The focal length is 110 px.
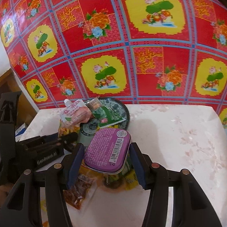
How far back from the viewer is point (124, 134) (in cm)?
12.1

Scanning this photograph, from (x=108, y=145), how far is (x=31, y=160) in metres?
0.096

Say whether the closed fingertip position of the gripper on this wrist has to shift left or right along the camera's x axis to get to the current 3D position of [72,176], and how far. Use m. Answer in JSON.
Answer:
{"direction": "left", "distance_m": 0.026}

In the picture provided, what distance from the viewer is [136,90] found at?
0.270 m

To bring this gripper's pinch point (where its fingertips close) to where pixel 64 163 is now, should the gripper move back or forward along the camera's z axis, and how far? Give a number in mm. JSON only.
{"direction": "back", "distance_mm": 52}

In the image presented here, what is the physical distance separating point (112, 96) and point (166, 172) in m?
0.256

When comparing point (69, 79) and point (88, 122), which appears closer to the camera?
point (88, 122)

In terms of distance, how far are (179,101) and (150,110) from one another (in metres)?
0.097

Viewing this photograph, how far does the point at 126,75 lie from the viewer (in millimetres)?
246

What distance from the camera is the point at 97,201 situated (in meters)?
0.130

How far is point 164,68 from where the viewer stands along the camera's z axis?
207mm

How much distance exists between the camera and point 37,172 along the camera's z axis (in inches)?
2.41

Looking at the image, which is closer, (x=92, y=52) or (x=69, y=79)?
(x=92, y=52)

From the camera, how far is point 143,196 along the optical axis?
0.407ft

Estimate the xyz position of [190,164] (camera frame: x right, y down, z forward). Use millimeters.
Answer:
(135, 86, 136)

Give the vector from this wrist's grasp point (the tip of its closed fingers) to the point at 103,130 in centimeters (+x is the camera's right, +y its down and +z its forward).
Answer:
(-0.6, -2.0, 0.1)

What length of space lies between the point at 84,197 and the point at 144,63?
11.36 inches

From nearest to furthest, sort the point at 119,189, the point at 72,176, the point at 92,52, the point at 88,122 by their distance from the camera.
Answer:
the point at 72,176 < the point at 119,189 < the point at 92,52 < the point at 88,122

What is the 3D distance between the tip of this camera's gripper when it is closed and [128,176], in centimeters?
6.1

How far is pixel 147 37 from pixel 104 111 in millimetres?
182

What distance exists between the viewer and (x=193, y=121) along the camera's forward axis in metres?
0.194

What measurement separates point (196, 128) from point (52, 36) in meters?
0.400

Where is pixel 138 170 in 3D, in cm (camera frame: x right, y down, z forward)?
(2.2, 4.9, 8.2)

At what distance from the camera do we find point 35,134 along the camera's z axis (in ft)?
0.894

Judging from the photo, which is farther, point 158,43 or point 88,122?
point 88,122

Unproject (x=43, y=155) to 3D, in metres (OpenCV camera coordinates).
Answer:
(-0.087, 0.052, 0.105)

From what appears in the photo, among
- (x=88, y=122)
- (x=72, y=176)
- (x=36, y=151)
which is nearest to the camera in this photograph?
(x=72, y=176)
